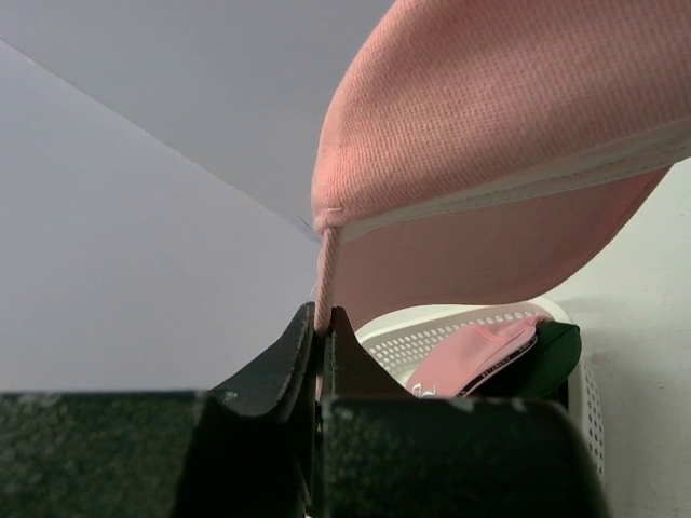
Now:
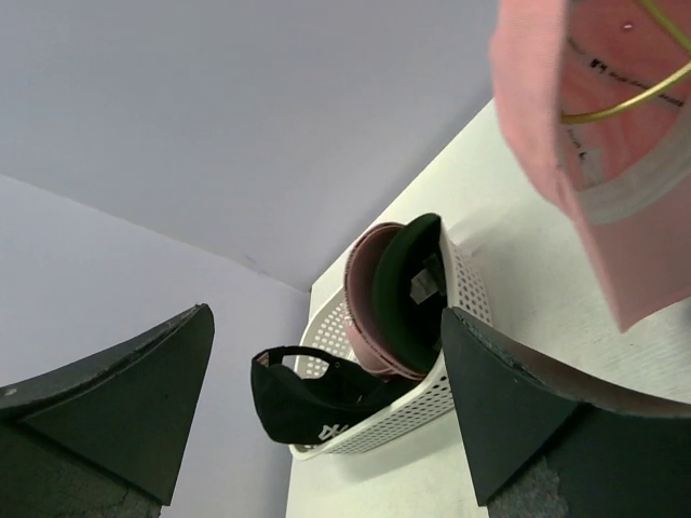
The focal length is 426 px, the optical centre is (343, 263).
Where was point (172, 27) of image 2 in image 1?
out of view
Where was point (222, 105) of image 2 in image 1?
[317, 51]
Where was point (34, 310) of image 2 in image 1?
[61, 246]
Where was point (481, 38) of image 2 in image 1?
out of view
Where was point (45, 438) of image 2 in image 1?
on the gripper
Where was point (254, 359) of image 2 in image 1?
hidden
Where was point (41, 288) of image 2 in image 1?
[72, 221]
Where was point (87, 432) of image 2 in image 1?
on the gripper
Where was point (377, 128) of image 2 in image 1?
hidden
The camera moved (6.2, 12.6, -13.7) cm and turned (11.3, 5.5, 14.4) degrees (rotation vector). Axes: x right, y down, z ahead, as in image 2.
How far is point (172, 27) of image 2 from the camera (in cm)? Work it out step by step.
Match in image 1: out of view, so can't triangulate
Depth by eye: about 61.1 cm
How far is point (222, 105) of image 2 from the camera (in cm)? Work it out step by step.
Match in image 1: (317, 51)
Lens distortion: small
With the camera's turn undone = (317, 51) rotated by (-11.3, -5.5, -14.4) degrees = (240, 161)
Shift in y = 161 - 105 = 56 px
Pixels from centre = 161 - 263 = -102 px
Depth = (focal length * move down - pixels from centre * move ahead) / shift = (426 * 12.6 - (-102) * (-13.7)) / 56 = (5367.6 - 1397.4) / 56 = 3970.2 / 56 = 70.9 cm
